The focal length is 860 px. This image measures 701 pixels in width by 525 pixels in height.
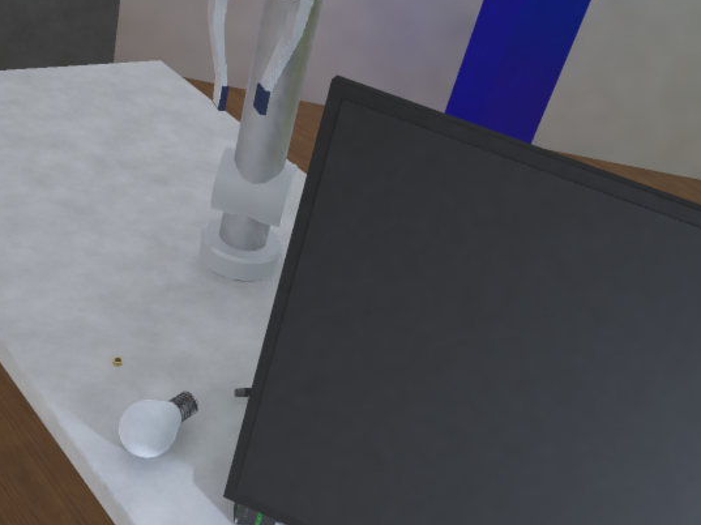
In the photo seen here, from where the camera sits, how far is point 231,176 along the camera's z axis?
104.8 cm

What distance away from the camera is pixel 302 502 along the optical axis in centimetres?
62.2

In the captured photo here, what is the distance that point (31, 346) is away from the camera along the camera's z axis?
35.67 inches

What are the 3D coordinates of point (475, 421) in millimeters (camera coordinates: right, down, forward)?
(79, 100, 544)

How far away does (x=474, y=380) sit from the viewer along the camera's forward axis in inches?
20.90

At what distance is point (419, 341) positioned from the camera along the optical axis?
529mm

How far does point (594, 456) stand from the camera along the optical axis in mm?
531

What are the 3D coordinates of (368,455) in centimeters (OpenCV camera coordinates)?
(1.2, 13.1, 58.3)

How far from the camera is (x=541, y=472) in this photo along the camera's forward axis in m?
0.548

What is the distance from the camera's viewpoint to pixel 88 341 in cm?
93.6

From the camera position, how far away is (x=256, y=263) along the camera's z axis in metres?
1.094
